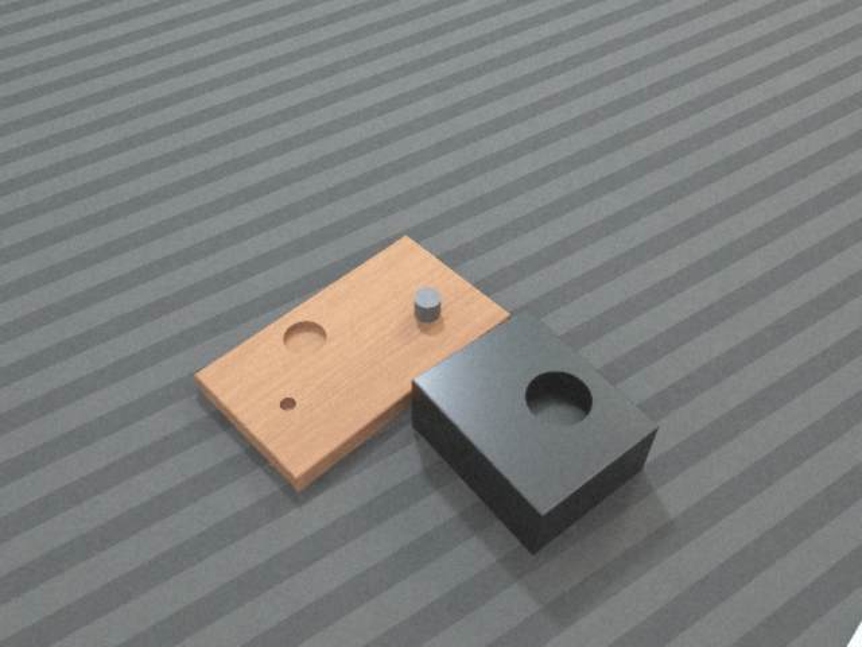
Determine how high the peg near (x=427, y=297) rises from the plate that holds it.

9 mm

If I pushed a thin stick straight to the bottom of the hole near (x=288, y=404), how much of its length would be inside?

3 mm

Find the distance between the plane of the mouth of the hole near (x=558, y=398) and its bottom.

9 mm

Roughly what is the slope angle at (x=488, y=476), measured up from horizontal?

90°

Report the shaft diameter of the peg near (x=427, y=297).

10 mm

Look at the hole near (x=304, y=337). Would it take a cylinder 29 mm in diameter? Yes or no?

no

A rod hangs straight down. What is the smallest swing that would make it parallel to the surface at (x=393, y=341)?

90°

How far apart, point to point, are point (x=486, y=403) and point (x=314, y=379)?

67 mm

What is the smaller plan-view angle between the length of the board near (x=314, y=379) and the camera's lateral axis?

44°

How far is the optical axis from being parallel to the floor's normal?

40°

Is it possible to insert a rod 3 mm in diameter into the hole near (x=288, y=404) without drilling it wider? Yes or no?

yes

